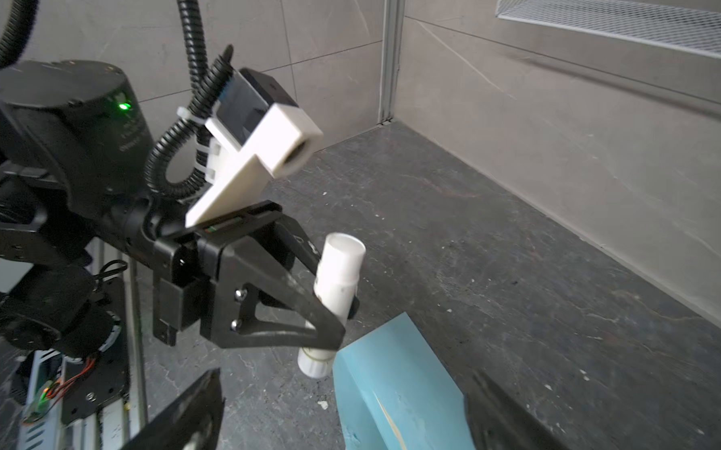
(1) Answer this for the image: point (508, 80) closer to the camera than point (185, 110)? True or false?
Solution: False.
(2) In three-dimensional space, how far apart are point (508, 80) and point (545, 225), in centimetres? Use a full sentence.
Solution: Measured in 3D, the distance from point (508, 80) to point (545, 225) is 26.9 centimeters.
(3) Estimate the camera's range to point (649, 190). Give it in centimetres. Use a full sentence.
Solution: The scene depth at point (649, 190) is 43.6 centimeters.
(4) I want to know how far point (255, 246) is from point (649, 190). Give it in centimetres. Use a full sentence.
Solution: The actual distance between point (255, 246) and point (649, 190) is close to 57.3 centimeters.
